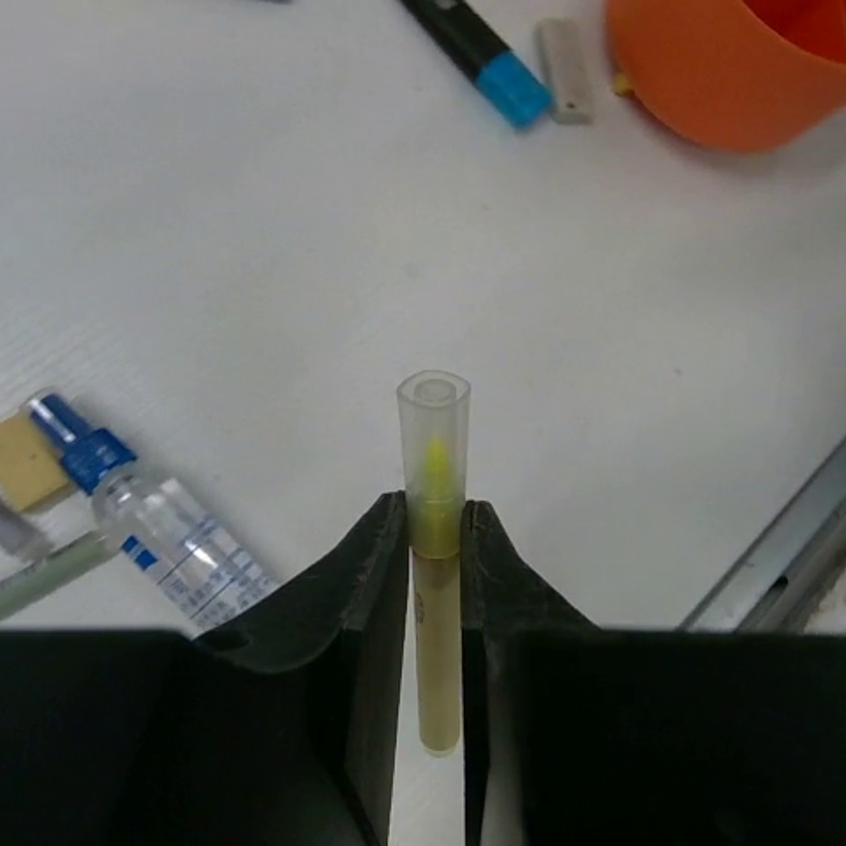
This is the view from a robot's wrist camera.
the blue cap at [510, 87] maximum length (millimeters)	36
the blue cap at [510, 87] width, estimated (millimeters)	23
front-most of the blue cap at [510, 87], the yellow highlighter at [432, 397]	yellow highlighter
